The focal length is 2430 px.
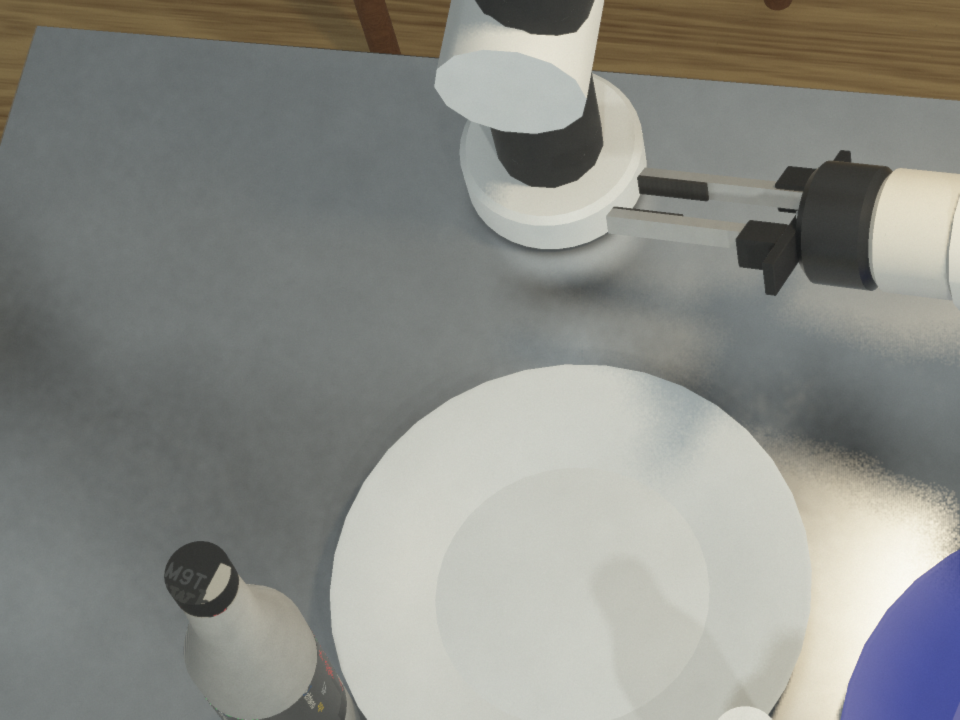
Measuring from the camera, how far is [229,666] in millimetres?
1119

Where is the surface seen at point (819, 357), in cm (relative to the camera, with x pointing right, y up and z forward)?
(18.5, 0.1, 132.8)

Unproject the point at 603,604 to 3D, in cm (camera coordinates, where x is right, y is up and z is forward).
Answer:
(6.5, -12.8, 127.8)

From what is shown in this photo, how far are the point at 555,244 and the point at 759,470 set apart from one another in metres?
0.18

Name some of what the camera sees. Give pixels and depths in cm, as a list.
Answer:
- bottle [250, 644]: 111.3 cm

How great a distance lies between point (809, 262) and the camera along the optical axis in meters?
1.19

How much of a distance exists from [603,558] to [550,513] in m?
0.04

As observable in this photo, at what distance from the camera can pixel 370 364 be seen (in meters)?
1.36

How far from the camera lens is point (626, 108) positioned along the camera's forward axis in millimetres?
1374

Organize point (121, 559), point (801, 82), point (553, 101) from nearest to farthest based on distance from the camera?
1. point (553, 101)
2. point (121, 559)
3. point (801, 82)

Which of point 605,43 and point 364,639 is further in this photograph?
point 605,43

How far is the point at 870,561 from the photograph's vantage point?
4.173 ft

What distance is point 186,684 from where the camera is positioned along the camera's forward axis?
1.29 meters

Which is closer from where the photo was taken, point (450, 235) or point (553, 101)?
point (553, 101)

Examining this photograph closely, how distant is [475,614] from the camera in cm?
128.6

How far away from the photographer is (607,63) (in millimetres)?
2352

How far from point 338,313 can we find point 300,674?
29.3 centimetres

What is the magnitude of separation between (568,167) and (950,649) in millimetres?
335
